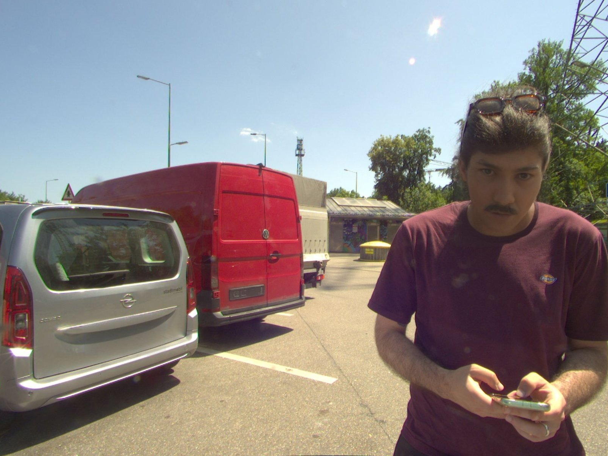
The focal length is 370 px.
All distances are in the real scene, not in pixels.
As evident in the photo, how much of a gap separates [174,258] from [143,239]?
1.18 ft

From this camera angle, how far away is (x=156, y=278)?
366 cm

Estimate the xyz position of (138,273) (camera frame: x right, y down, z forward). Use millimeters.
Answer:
(-1547, 393, 3397)

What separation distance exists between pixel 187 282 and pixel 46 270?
4.31 ft

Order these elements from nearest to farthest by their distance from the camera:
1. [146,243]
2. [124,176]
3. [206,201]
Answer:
[146,243] < [206,201] < [124,176]

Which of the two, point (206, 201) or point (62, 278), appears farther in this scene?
point (206, 201)

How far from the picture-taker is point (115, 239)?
338cm

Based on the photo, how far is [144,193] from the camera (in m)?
6.07

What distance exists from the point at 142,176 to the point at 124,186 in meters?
0.60

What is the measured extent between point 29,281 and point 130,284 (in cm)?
74

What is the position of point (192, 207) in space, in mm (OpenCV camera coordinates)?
(-1624, -265, 5209)

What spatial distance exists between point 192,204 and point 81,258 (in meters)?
2.20

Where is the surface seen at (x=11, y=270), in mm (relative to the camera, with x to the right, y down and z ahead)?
(-2180, 301, 2815)

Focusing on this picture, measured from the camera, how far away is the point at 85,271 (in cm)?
328

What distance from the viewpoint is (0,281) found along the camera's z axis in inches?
110

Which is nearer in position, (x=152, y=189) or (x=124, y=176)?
(x=152, y=189)

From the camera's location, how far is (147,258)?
4.42 metres

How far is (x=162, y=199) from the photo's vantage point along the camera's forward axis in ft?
18.8

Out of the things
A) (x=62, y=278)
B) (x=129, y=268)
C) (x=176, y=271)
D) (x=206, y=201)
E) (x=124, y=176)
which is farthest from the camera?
(x=124, y=176)

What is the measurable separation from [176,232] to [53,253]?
43.4 inches

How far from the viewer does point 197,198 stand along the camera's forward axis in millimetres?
5191

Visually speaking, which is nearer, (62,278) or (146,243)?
(62,278)

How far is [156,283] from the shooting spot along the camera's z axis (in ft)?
11.9
